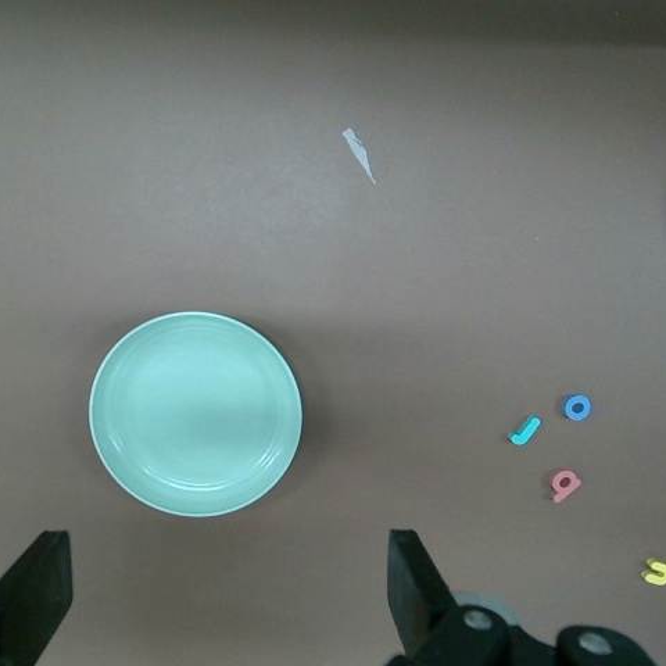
Operator: The green plate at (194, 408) — how far ahead of the fingertips along the approach axis? Round it.
Robot: 35 centimetres
Operator: How far does the paper scrap lie from the point of view of this shot? Round it.
Robot: 48 centimetres
Operator: What left-right shift would put the TCP in line with the green plate? Round it.
Robot: left: 6 centimetres
